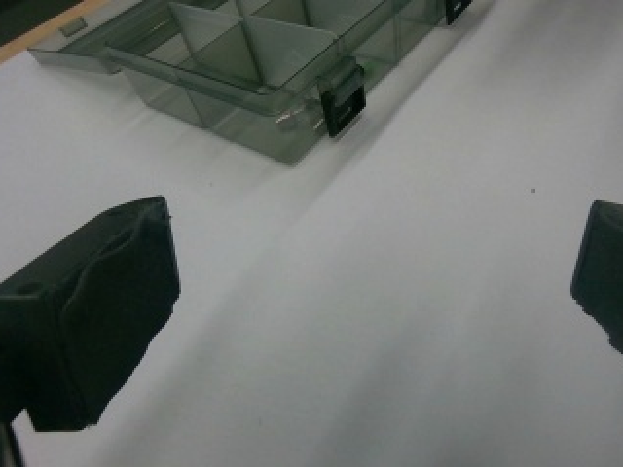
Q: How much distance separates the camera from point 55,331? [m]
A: 0.063
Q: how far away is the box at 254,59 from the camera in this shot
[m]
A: 0.239
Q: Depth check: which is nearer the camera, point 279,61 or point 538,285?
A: point 538,285
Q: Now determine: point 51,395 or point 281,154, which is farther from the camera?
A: point 281,154
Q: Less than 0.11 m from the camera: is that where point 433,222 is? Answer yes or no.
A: no
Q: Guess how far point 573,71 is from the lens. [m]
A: 0.208
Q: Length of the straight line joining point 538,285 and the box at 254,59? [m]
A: 0.188
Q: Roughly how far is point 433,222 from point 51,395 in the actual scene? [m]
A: 0.139
